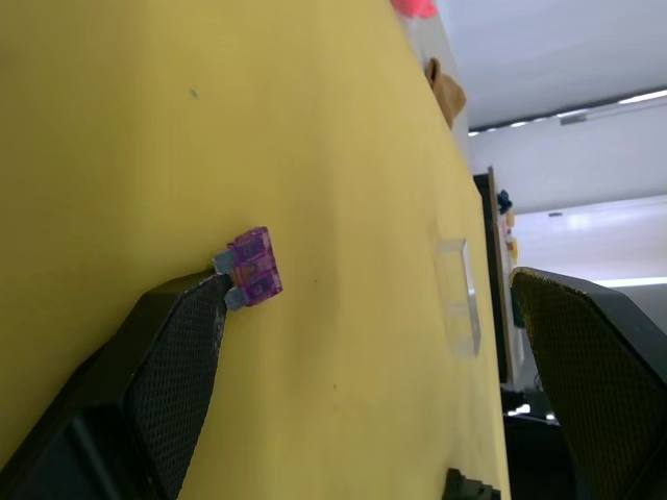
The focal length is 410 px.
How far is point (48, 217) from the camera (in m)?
0.069
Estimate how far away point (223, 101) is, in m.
0.115
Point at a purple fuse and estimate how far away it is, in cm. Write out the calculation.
Location: (251, 267)
Edges: (237, 237), (258, 303)
Apparent size = √((258 - 237)² + (303 - 237)²) = 69 px
Real size ≈ 1.7 cm
Distance = focal length · real size / apparent size = 410 · 1.7 / 69 = 10.1 cm
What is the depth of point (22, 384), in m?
0.061
